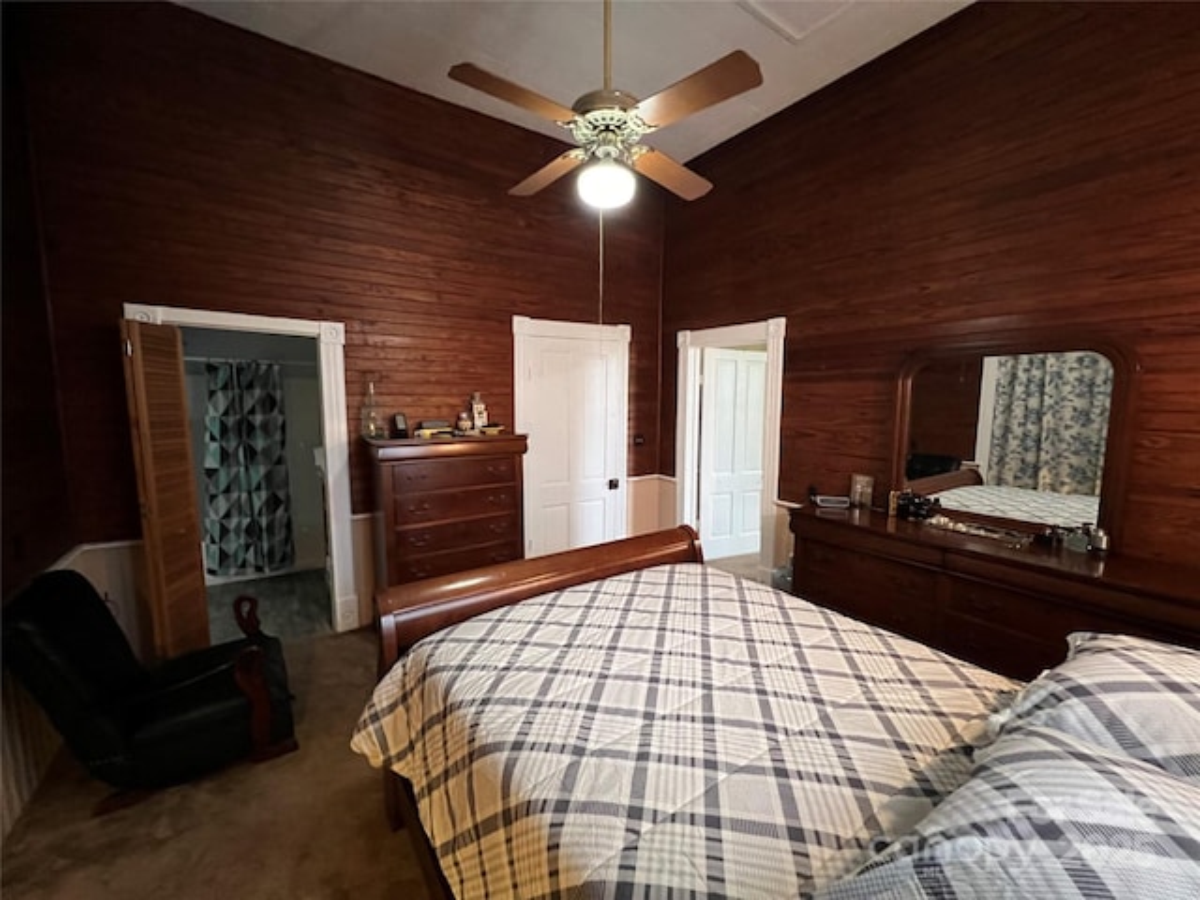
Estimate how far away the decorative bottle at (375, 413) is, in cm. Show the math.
Opposite edges: (371, 380), (374, 439)
Physical span ~ 38.0 cm
Apparent span = sqrt((374 - 371)**2 + (439 - 380)**2) = 59 px
Focal length ~ 500 px
Distance from the camera = focal length * physical span / apparent span = 500 * 38.0 / 59 = 322.0 cm
